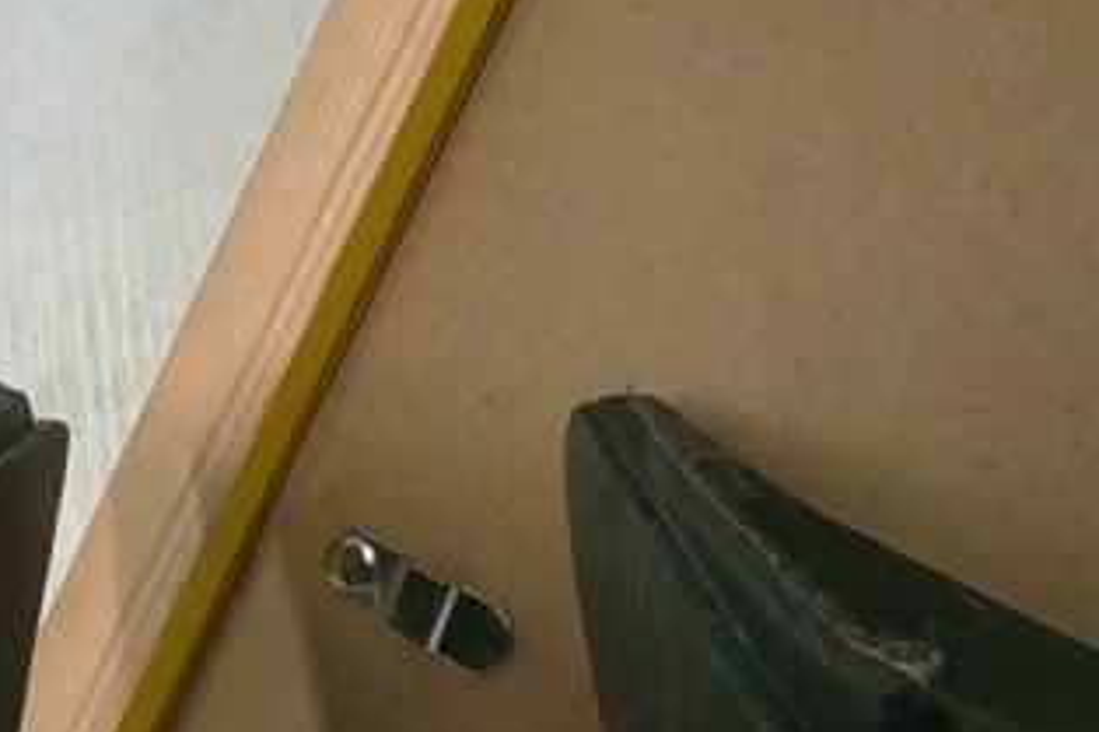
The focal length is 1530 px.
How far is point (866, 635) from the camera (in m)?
0.086
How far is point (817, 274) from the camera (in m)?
0.146
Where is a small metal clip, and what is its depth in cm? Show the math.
Position in the image: (425, 604)
Endpoints: (326, 554), (508, 653)
Span in the image = sqrt((508 - 326)^2 + (653 - 554)^2) = 207 px
Physical span: about 2.3 cm
Distance from the camera = focal length * physical span / span in the image = 1530 * 2.3 / 207 = 17.0 cm
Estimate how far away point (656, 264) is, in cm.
15.4
